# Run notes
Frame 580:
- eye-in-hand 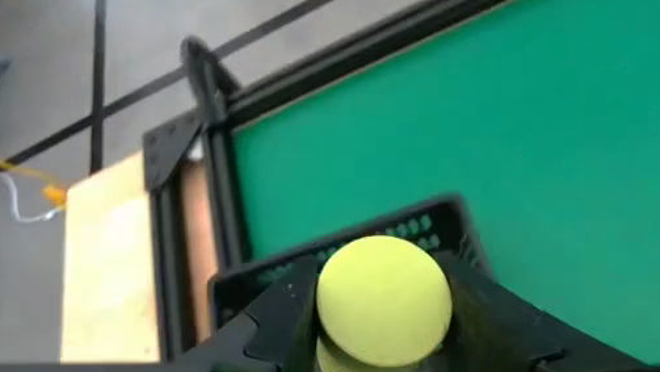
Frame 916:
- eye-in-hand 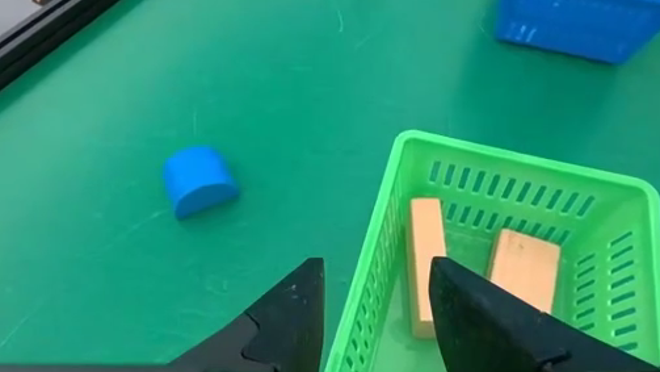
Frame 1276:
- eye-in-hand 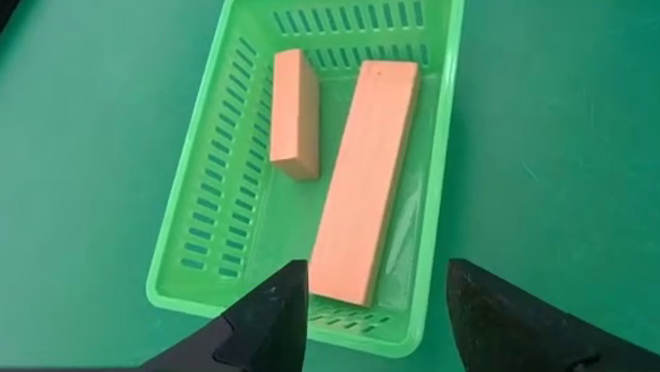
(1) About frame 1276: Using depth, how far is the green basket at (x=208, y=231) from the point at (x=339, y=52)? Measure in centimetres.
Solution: 11.4
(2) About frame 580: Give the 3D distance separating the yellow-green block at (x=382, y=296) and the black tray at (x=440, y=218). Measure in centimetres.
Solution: 16.2
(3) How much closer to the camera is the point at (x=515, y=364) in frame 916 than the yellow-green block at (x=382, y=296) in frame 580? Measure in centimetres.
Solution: 2.6
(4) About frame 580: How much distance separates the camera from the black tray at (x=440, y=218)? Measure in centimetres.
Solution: 24.1
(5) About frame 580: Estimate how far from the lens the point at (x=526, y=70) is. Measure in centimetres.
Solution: 29.6
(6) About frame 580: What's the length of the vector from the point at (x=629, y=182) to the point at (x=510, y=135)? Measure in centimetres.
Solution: 7.4
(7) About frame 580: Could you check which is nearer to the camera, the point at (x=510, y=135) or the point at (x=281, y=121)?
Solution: point at (x=510, y=135)
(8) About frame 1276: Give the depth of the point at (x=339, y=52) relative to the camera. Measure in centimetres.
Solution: 22.8
